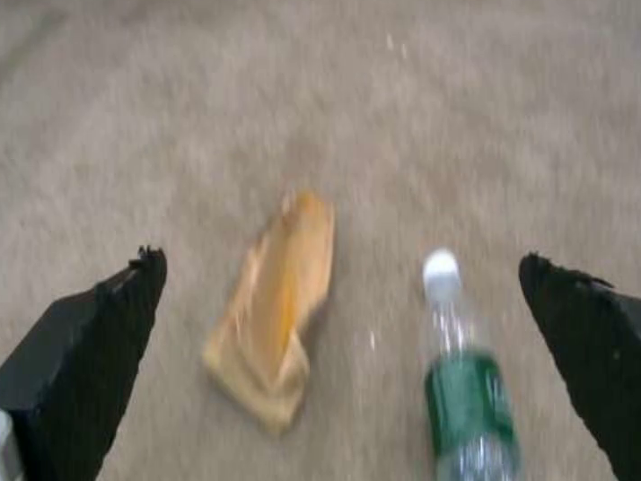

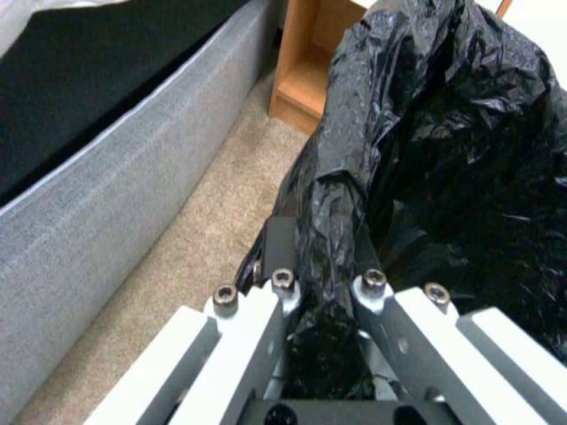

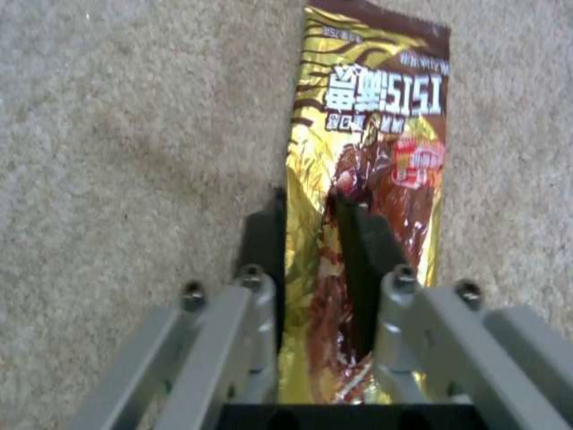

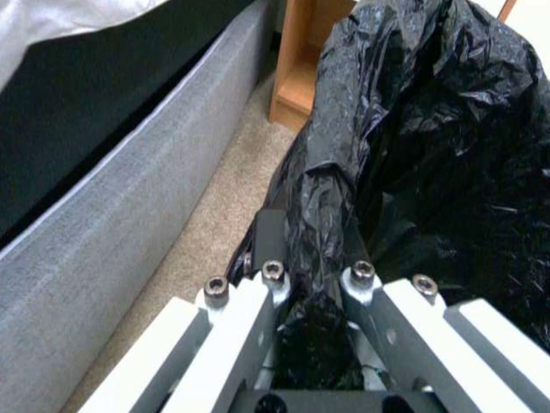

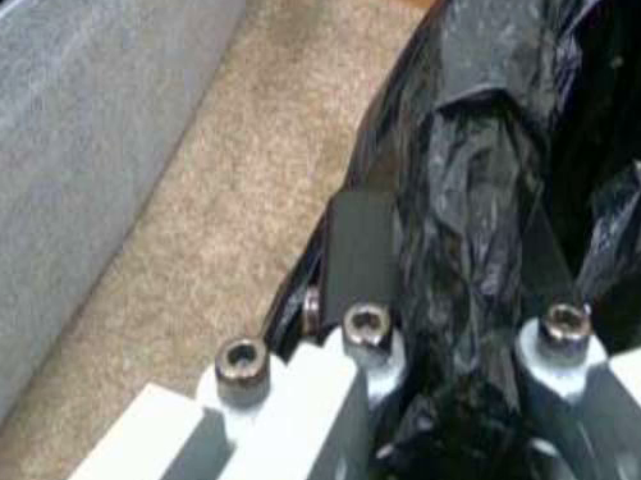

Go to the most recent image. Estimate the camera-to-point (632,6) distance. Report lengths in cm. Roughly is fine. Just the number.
16

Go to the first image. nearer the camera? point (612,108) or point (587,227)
point (587,227)

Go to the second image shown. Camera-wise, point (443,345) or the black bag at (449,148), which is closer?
point (443,345)

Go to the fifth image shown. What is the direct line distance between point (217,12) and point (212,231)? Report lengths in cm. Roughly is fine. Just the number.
16

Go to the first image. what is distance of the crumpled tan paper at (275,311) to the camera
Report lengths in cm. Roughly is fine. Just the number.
35

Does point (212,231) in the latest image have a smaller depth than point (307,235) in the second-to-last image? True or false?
False

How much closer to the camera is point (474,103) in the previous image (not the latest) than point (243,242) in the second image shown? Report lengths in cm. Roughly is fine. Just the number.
38

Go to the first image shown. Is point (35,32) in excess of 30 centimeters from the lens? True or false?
True

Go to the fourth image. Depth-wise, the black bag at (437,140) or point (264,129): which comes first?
black bag at (437,140)

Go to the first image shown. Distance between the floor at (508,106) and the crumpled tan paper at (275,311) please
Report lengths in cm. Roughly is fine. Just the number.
40

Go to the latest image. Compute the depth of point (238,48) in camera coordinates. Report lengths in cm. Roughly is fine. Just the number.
66

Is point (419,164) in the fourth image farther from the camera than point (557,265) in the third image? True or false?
True

